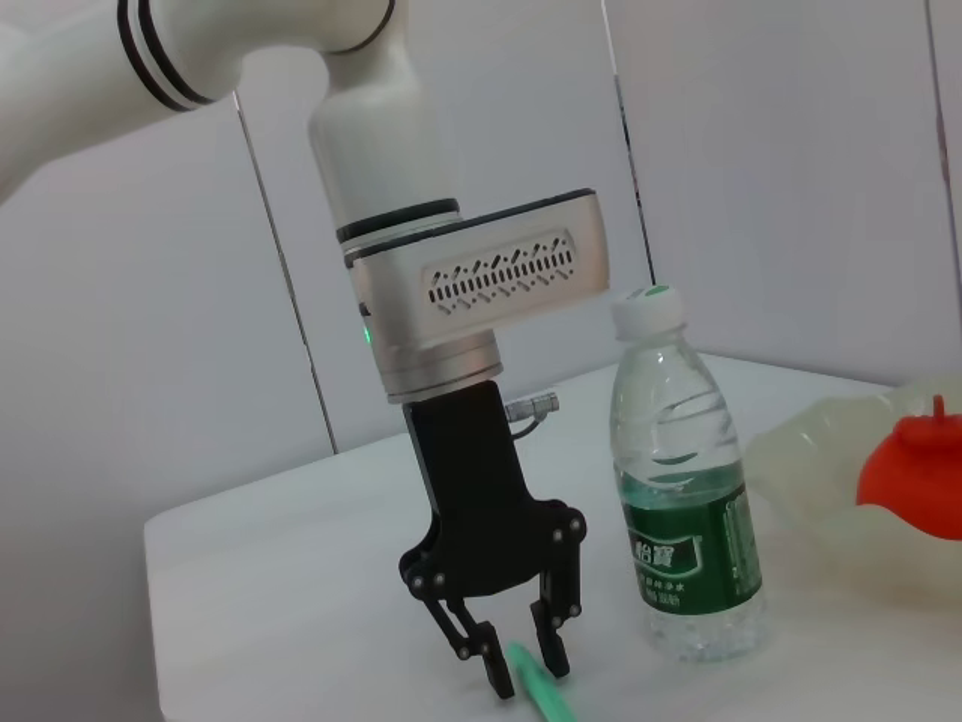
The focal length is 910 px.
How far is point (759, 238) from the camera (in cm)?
89.9
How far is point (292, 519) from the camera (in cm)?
78.4
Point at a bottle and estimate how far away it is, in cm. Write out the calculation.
Pixel: (678, 498)
Opposite edges: (646, 289), (712, 659)
Size in pixels = √((712 − 646)² + (659 − 289)²) = 376 px
True size ≈ 17.7 cm
Distance = focal length × true size / size in pixels = 910 × 17.7 / 376 = 42.8 cm
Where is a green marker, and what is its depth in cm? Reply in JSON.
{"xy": [538, 686], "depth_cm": 42.5}
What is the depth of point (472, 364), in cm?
38.8
